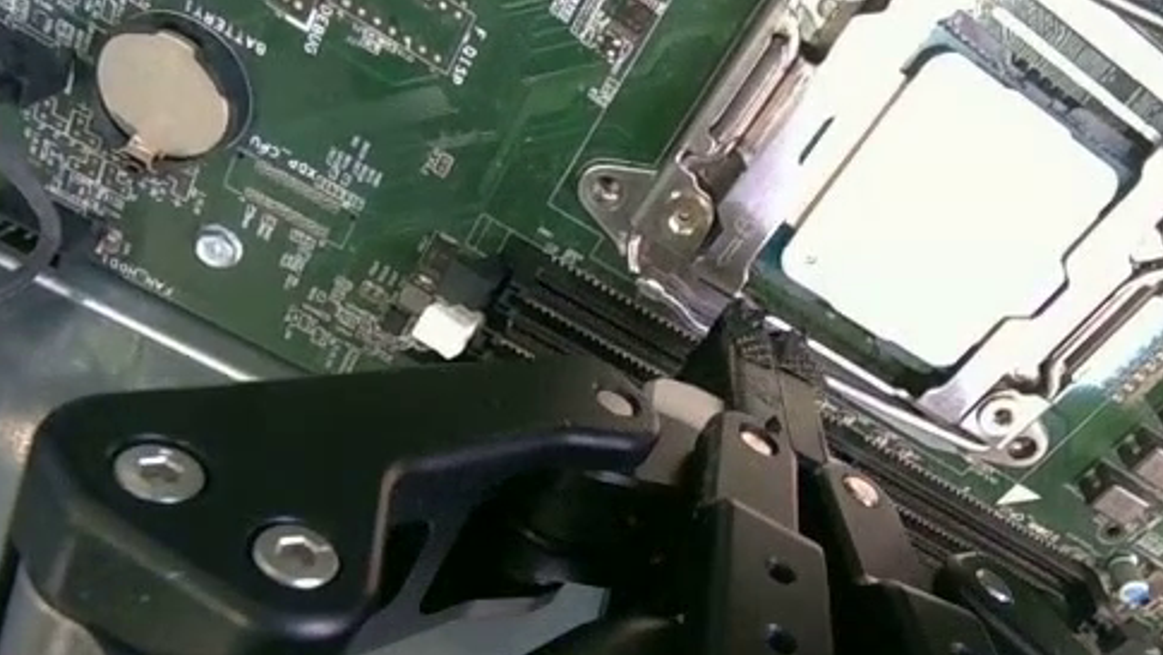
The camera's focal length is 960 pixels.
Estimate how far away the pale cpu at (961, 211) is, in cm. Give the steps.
Actual size ≈ 4.3 cm
Opposite edges: (875, 333), (1037, 106)
Apparent size = √((1037 - 875)² + (333 - 106)²) = 279 px
Depth = focal length · actual size / apparent size = 960 · 4.3 / 279 = 14.8 cm
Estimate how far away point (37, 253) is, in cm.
14.9
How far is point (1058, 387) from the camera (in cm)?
17.2
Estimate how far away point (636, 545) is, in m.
0.11
